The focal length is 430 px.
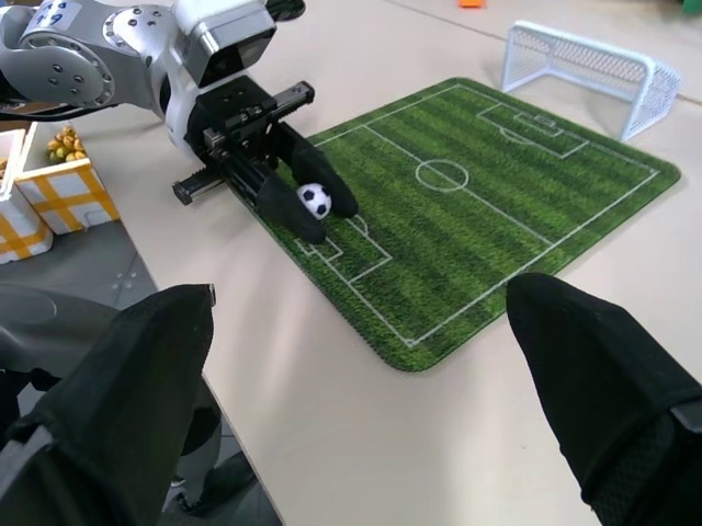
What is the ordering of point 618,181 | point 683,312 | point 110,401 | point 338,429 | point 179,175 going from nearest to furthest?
point 110,401 < point 338,429 < point 683,312 < point 618,181 < point 179,175

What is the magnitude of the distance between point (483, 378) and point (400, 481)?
5.7 cm

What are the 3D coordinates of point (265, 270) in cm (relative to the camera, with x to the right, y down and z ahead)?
(-4.5, 0.5, 24.7)

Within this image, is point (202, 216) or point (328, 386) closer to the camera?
point (328, 386)

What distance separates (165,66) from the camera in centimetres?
27.0

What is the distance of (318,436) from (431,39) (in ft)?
1.396

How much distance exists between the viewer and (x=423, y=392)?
18.7 cm

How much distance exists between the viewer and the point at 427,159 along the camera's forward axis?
0.307 metres

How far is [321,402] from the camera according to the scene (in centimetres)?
18.9

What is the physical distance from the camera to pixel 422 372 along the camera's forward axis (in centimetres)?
19.4

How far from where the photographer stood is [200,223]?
0.922 ft

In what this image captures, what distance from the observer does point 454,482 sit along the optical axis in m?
0.160

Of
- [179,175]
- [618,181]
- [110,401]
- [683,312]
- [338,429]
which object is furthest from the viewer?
[179,175]

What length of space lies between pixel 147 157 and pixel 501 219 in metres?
0.270

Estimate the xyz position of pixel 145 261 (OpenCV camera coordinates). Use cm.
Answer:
(-12.0, 0.0, 25.9)

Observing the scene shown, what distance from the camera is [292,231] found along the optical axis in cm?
26.0

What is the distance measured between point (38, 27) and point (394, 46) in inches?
12.41

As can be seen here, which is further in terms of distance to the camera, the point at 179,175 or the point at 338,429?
the point at 179,175

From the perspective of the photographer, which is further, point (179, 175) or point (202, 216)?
point (179, 175)

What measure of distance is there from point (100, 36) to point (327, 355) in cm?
25.2

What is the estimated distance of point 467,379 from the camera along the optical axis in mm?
189

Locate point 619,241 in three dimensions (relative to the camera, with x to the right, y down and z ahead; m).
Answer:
(0.151, -0.010, 0.236)

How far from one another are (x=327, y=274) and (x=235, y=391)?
0.079 metres
